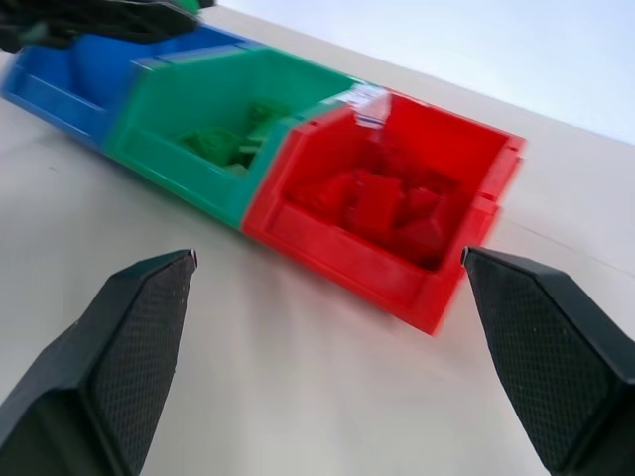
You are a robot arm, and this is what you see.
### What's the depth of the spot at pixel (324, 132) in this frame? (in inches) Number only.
9.5

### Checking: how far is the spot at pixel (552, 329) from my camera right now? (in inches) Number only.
2.7

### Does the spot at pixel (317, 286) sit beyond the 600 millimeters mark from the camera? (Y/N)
N

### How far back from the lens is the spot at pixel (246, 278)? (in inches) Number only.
9.5

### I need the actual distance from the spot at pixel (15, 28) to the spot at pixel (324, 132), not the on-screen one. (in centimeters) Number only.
16.4

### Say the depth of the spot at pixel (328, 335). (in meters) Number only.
0.214

